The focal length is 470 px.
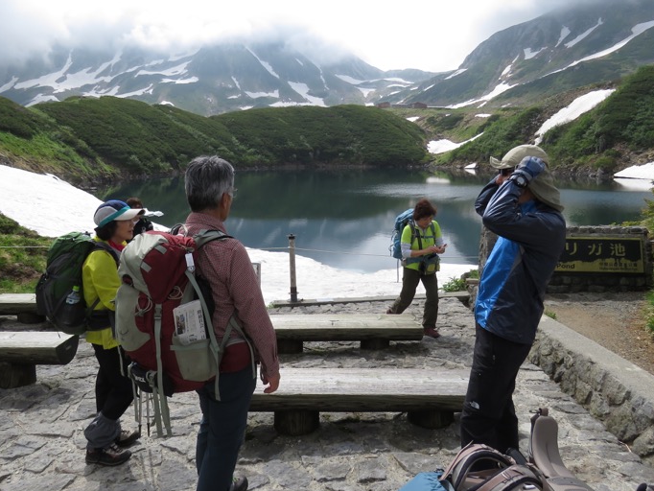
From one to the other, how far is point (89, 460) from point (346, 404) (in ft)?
6.06

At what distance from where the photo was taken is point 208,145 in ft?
251

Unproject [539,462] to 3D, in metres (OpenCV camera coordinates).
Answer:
(0.88, 0.90, 2.00)

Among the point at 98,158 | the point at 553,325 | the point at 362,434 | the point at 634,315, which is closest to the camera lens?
the point at 362,434

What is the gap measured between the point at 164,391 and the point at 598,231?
28.1 ft

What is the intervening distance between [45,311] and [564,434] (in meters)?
3.96

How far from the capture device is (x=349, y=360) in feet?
17.9

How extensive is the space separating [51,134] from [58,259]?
55.5 metres

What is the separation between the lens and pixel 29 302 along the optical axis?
6.52m

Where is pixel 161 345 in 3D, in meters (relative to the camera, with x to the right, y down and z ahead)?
(-0.74, 0.45, 2.12)

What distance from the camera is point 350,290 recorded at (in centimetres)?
1227

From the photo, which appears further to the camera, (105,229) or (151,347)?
(105,229)

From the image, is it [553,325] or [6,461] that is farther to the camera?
[553,325]

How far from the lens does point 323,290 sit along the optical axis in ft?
40.7

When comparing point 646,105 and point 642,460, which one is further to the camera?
point 646,105

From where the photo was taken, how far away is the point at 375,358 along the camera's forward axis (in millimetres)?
5490

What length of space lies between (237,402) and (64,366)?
384 centimetres

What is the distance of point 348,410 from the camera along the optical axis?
11.9 ft

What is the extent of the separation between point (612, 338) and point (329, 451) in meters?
4.36

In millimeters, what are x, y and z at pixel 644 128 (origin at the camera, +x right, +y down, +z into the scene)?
(38350, -14090, 57861)

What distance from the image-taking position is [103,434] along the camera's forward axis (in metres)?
3.22

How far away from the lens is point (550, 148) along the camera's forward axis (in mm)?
64637

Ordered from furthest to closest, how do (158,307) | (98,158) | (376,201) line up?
(98,158) > (376,201) > (158,307)
